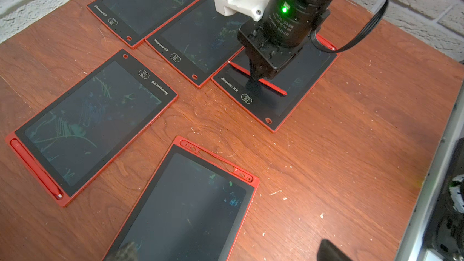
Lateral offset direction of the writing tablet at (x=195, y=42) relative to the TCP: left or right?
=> left
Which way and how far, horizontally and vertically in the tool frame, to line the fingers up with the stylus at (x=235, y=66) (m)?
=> 0.011 metres right, then 0.051 metres up
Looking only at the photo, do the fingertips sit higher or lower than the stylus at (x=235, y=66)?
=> lower
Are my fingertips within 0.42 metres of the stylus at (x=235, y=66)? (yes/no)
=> yes
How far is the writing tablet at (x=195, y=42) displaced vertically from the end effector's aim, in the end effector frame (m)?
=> 0.087 metres up
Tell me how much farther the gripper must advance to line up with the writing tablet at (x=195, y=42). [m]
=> about 0.318 metres
